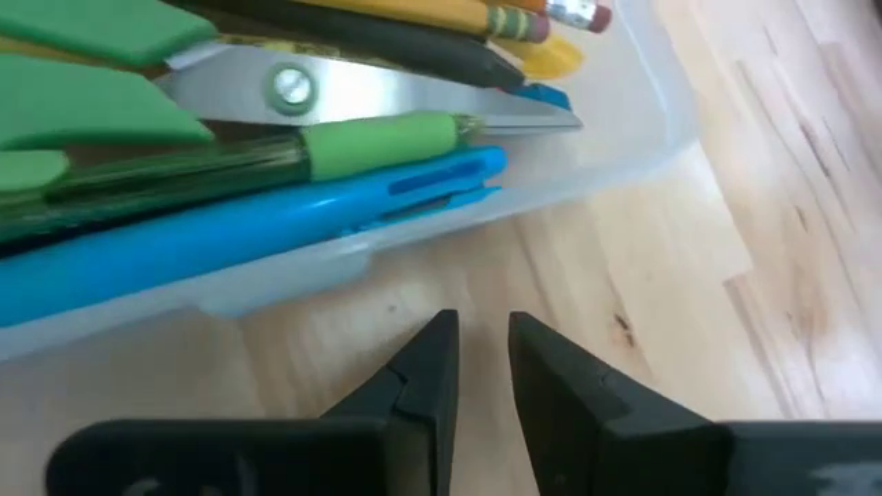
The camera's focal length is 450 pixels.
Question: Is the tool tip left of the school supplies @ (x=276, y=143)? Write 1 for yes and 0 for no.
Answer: 0

